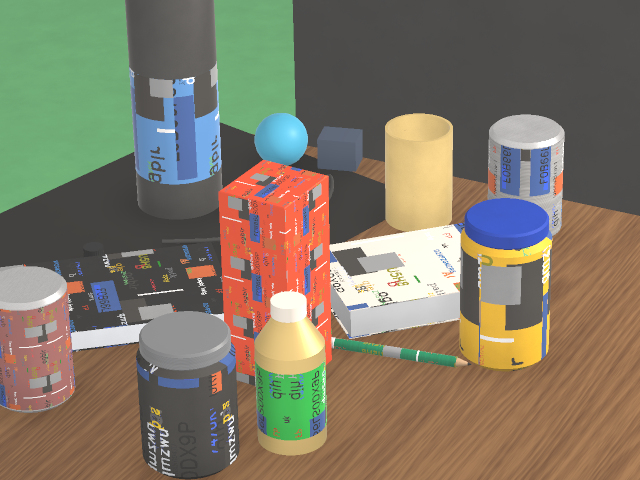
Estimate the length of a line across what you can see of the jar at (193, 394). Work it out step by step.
Real size ≈ 8.0 cm
Endpoints: (139, 397), (236, 392)
Size in the image = √((236 - 139)² + (397 - 392)²) = 97 px
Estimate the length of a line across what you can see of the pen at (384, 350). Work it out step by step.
Real size ≈ 12.8 cm
Endpoints: (332, 342), (470, 364)
Size in the image = √((470 - 332)² + (364 - 342)²) = 140 px
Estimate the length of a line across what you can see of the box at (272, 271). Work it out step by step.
Real size ≈ 9.7 cm
Endpoints: (222, 274), (329, 269)
Size in the image = √((329 - 222)² + (274 - 269)²) = 107 px
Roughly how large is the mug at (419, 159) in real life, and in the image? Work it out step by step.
Real size ≈ 11.7 cm
Endpoints: (419, 114), (419, 229)
Size in the image = 229 - 114 = 115 px
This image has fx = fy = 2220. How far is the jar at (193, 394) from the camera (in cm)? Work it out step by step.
Distance = focal length · real size / size in the image = 2220 · 8.0 / 97 = 183.1 cm
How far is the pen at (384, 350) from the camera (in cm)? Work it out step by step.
Distance = focal length · real size / size in the image = 2220 · 12.8 / 140 = 203.0 cm
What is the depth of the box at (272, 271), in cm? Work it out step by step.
Distance = focal length · real size / size in the image = 2220 · 9.7 / 107 = 201.3 cm
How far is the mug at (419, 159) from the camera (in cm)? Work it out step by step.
Distance = focal length · real size / size in the image = 2220 · 11.7 / 115 = 225.9 cm
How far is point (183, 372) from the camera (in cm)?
179.7
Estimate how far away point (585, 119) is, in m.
2.56
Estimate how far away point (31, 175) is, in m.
3.94
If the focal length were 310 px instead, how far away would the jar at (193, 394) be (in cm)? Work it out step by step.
Distance = focal length · real size / size in the image = 310 · 8.0 / 97 = 25.6 cm
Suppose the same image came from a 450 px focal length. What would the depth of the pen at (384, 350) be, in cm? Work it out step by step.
Distance = focal length · real size / size in the image = 450 · 12.8 / 140 = 41.1 cm
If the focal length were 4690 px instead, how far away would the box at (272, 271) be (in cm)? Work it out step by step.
Distance = focal length · real size / size in the image = 4690 · 9.7 / 107 = 425.2 cm
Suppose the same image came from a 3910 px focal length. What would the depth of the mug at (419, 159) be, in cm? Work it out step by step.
Distance = focal length · real size / size in the image = 3910 · 11.7 / 115 = 397.8 cm
